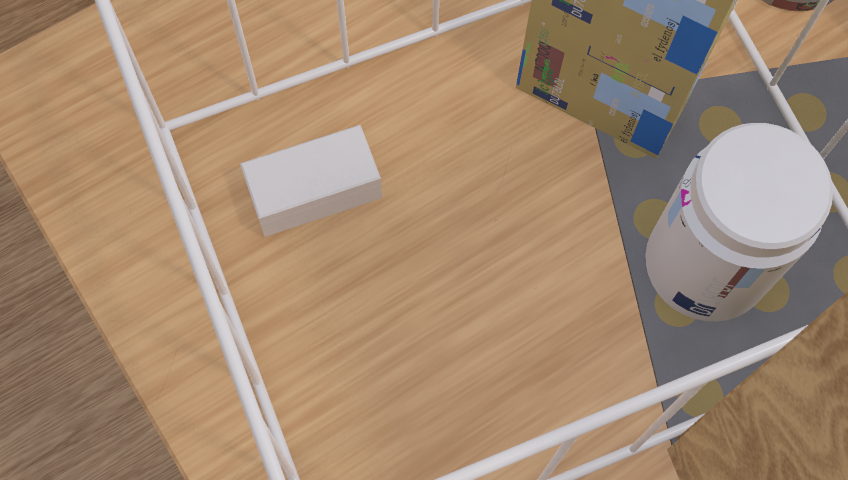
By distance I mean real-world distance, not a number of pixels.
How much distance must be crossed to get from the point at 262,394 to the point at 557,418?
14.5 cm

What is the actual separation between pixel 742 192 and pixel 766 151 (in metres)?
0.02

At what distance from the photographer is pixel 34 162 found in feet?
2.05

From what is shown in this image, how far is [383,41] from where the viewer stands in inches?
25.64

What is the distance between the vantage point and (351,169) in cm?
59.1

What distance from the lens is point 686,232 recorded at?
52.3cm

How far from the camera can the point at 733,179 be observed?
19.82 inches

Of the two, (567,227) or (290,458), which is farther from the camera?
(567,227)

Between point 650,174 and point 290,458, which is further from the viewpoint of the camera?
point 650,174

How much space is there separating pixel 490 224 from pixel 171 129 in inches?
6.93

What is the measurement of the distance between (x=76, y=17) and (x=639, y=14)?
0.32m

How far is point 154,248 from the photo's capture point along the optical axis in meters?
0.61

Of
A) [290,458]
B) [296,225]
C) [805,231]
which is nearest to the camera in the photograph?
[805,231]

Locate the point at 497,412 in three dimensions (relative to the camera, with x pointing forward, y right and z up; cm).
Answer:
(58.1, 3.6, -8.5)

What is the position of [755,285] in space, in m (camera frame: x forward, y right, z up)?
(0.535, 0.151, -0.021)

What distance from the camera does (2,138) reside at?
0.63m

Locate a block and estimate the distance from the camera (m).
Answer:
(312,180), 0.589 m

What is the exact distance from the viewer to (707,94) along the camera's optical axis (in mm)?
639
